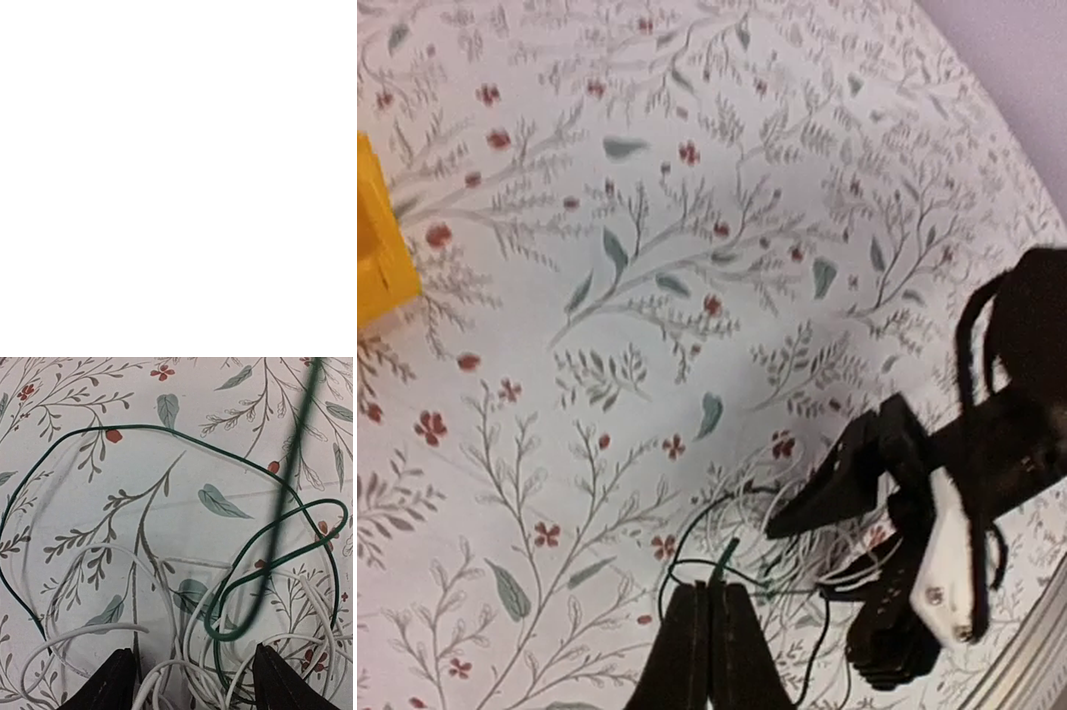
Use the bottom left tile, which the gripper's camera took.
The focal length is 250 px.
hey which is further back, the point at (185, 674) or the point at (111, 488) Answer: point at (111, 488)
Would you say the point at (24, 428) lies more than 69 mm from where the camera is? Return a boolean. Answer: true
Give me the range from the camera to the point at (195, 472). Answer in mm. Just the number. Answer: 116
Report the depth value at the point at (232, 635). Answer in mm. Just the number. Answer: 97
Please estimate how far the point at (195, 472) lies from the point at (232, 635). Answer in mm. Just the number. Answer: 75
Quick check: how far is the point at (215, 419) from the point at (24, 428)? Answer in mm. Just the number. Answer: 120
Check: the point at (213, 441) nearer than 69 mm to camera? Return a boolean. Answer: false
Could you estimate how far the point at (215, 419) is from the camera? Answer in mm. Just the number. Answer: 122
